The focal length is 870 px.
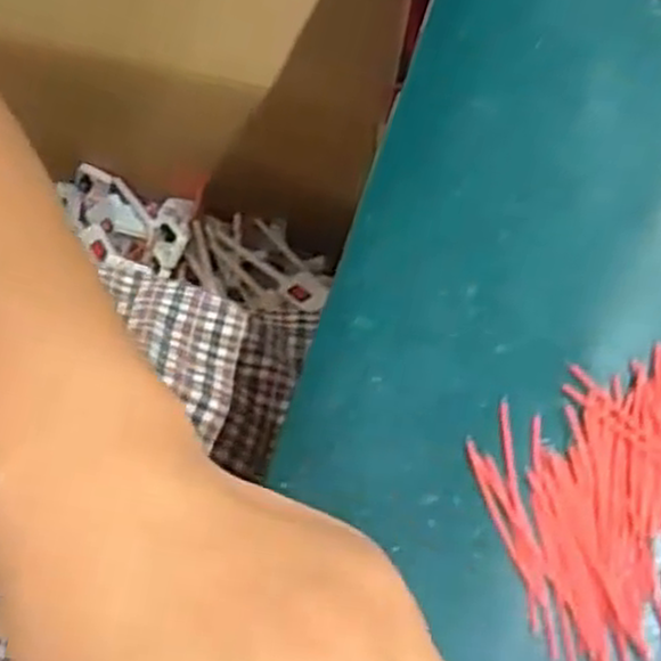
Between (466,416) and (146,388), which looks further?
(466,416)

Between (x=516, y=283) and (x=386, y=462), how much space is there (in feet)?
0.255

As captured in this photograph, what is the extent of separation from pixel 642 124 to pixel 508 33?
0.063m

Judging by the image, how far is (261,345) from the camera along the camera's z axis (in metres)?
0.399

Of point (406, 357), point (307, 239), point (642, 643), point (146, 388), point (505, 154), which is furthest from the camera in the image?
point (307, 239)

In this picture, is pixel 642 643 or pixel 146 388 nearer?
pixel 146 388

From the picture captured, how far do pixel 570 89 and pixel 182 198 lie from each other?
67.9cm

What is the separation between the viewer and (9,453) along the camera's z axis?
19.7 centimetres

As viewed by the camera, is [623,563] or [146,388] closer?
[146,388]

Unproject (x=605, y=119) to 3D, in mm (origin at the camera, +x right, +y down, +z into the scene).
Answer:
(102, -78, 324)

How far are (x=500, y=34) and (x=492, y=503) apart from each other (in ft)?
0.600

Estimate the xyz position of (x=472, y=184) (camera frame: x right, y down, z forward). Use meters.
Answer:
(0.051, -0.053, 0.313)

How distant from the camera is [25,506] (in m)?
0.191

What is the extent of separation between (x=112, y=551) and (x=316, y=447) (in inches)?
3.83

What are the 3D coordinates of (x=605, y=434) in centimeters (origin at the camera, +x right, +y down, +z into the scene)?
(8.6, 3.3, 27.2)

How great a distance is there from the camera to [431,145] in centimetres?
31.9

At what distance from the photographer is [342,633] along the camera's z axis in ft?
0.601

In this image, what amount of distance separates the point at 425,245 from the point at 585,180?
64 millimetres

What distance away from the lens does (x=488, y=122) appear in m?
0.324

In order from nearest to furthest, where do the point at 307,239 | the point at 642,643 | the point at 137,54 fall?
1. the point at 642,643
2. the point at 137,54
3. the point at 307,239

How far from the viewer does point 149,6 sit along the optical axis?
73.4 centimetres

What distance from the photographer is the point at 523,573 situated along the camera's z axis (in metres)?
0.259

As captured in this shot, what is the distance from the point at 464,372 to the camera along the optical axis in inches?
11.19
